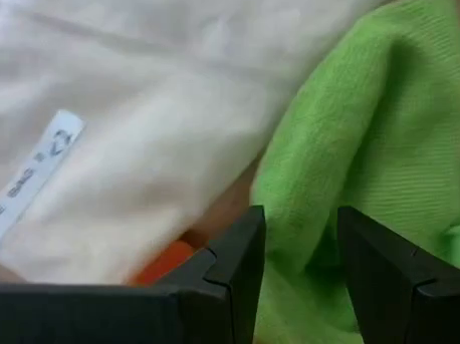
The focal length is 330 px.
Getting the TCP in line with the green towel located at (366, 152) takes 2.7 cm right and 1.5 cm up.
Ignoring sideways offset, the green towel is ahead of the fingertips along the approach axis by 3.1 cm.
